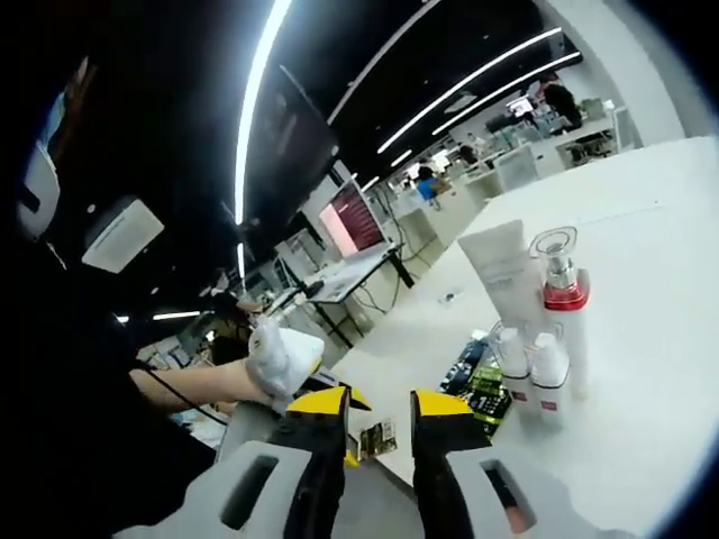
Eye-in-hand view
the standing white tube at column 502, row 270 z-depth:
16.8 centimetres
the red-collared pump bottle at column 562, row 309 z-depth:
13.0 centimetres
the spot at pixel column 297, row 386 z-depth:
21.9 centimetres
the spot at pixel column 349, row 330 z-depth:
226.1 centimetres
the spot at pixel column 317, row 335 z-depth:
184.9 centimetres
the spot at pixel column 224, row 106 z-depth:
152.6 centimetres
